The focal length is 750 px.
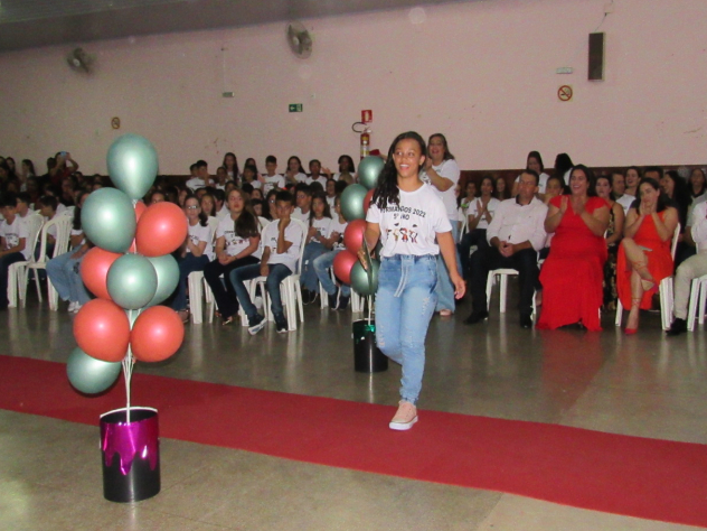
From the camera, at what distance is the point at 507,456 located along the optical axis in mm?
3193

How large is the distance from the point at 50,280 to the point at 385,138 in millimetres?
5181

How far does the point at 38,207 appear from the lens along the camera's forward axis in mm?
9140

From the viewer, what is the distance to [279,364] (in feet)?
16.3

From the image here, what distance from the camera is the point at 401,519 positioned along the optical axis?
2.63 m

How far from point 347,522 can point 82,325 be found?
50.1 inches

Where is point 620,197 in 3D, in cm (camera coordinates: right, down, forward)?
(260, -66, 722)

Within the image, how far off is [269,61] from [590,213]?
6927mm

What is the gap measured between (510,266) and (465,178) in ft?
12.7

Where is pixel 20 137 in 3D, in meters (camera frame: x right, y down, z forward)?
(-6.20, -2.39, 13.88)

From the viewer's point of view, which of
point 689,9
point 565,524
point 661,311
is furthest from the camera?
point 689,9

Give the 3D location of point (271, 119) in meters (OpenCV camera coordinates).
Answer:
(-1.27, -2.26, 11.48)

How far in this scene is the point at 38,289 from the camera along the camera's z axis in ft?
26.1

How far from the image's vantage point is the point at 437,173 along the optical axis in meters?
6.00

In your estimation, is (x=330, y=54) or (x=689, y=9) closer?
(x=689, y=9)

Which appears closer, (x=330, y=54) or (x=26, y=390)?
(x=26, y=390)

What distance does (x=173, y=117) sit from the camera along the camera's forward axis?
484 inches

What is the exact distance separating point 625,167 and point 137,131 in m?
7.93

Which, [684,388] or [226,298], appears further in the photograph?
[226,298]

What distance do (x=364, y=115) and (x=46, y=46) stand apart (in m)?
6.51

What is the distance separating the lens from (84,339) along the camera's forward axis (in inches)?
116

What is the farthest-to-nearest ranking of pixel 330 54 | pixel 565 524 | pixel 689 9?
pixel 330 54
pixel 689 9
pixel 565 524

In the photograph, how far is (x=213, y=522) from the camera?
265cm
